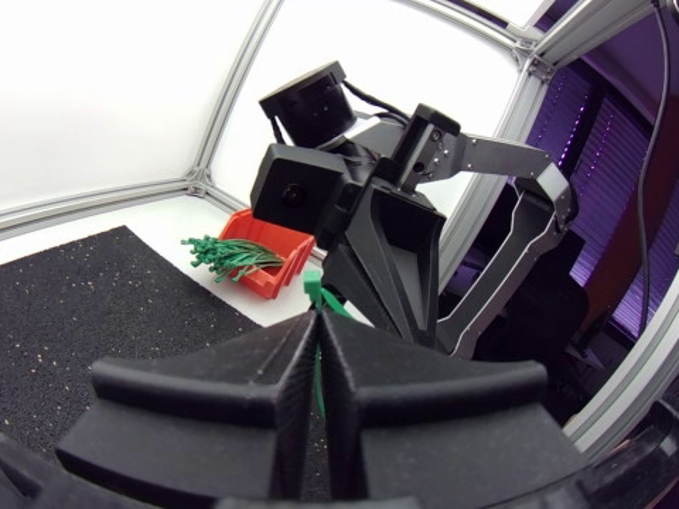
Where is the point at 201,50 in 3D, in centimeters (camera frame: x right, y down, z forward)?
(-33.4, -49.9, 61.7)

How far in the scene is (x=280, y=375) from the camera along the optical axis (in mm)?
49

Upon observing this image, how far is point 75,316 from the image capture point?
32.0 cm

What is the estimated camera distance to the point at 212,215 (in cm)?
82.5

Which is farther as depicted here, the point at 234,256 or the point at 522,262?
the point at 234,256

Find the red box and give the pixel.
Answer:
[270,258]

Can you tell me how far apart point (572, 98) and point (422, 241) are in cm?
294.6

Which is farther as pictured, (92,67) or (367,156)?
(92,67)

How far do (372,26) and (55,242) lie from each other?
0.876 m

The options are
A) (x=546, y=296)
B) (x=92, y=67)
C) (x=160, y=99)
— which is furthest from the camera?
(x=546, y=296)

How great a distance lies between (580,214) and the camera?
2082 mm

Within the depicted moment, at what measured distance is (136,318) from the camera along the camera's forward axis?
15.23 inches

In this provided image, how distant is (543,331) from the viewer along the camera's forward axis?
46.91 inches

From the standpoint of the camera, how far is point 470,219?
2.412 feet

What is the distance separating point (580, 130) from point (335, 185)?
282.5 cm

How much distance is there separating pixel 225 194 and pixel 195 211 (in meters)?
0.126

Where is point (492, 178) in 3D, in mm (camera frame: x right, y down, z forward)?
(372, -175, 695)

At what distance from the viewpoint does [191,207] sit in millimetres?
807
